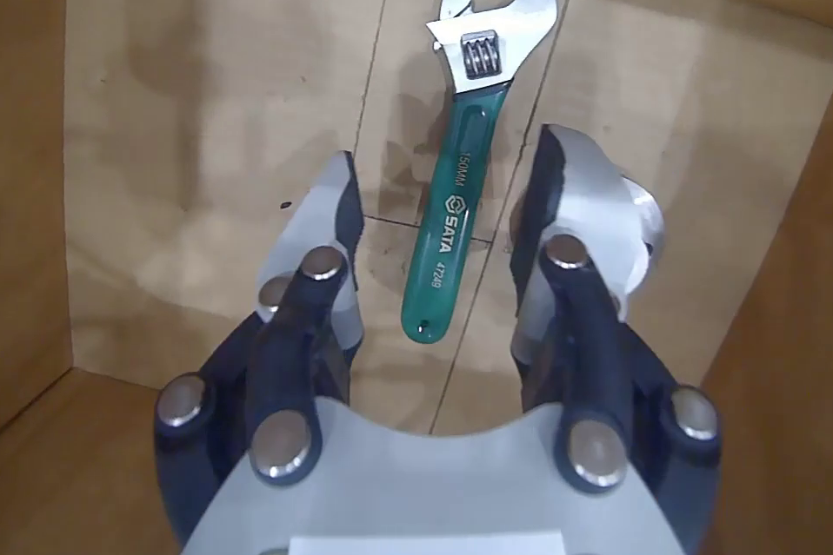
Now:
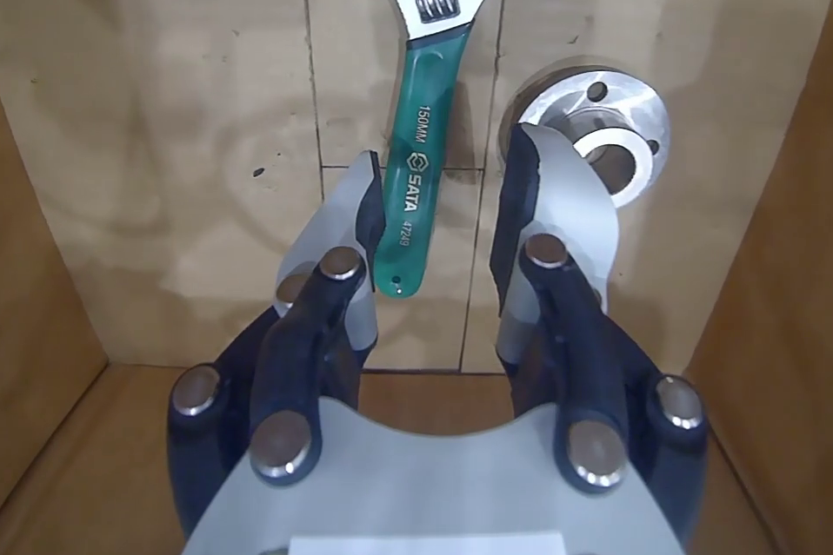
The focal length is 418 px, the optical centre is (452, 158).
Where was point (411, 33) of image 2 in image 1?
[457, 87]
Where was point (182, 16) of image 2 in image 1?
[250, 52]
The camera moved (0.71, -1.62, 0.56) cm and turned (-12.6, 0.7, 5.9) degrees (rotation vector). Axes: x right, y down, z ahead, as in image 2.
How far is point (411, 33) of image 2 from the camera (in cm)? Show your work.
In image 1: (457, 87)
Lens distortion: small
With the camera's turn undone = (457, 87) rotated by (12.6, -0.7, -5.9) degrees = (439, -13)
Disparity in y = -13 - 33 = -46 px
Pixels from centre = -13 - 158 = -171 px
Depth = (focal length * move down - pixels from centre * move ahead) / disparity = (418 * (-1.62) - (-171) * 0.56) / (-46) = (-677.16 - (-95.76)) / (-46) = -581.4 / (-46) = 12.6 cm
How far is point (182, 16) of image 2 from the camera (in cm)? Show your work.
In image 1: (250, 52)
Lens distortion: small
With the camera's turn undone = (250, 52) rotated by (12.6, -0.7, -5.9) degrees = (211, -30)
Disparity in y = -30 - 16 = -46 px
Pixels from centre = -30 - 158 = -188 px
Depth = (focal length * move down - pixels from centre * move ahead) / disparity = (418 * (-1.62) - (-188) * 0.56) / (-46) = (-677.16 - (-105.28)) / (-46) = -571.88 / (-46) = 12.4 cm
